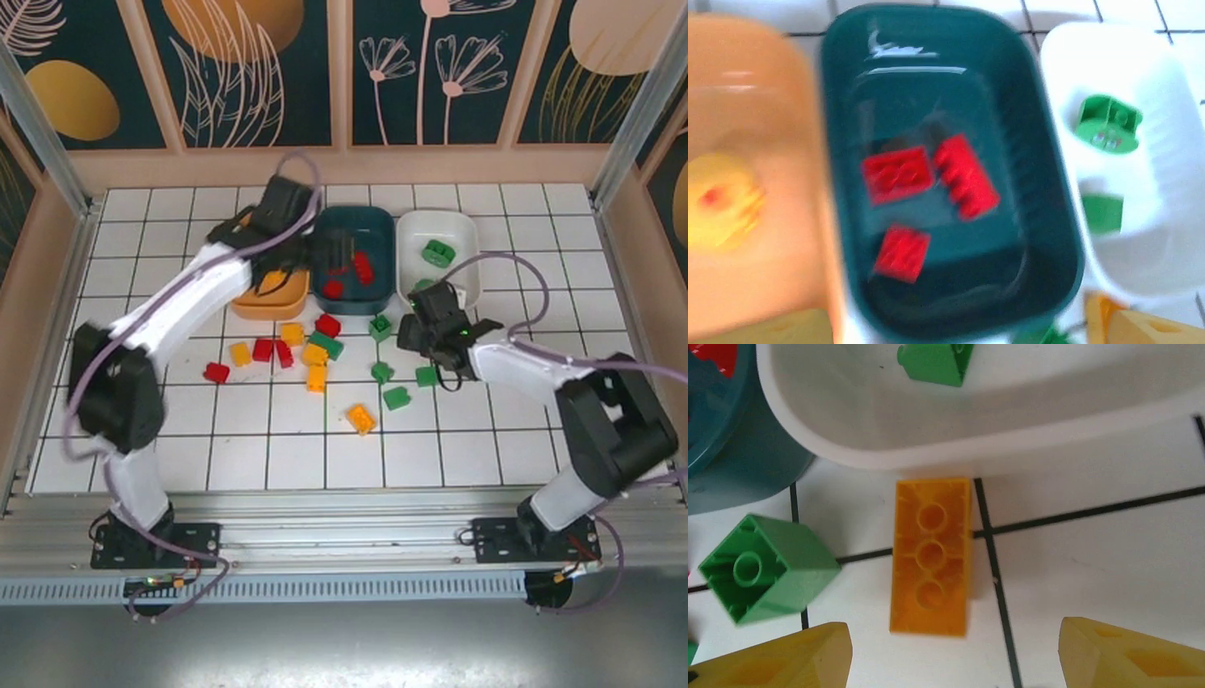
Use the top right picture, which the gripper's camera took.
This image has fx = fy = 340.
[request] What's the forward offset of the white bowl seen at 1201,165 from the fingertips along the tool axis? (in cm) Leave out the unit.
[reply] 23.6
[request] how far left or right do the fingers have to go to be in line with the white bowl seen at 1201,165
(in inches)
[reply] 8.7 to the right
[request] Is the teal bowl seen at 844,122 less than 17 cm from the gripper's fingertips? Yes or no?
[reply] No
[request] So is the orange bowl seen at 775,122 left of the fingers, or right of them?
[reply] left
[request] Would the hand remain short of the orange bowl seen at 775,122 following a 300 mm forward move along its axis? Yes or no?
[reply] No
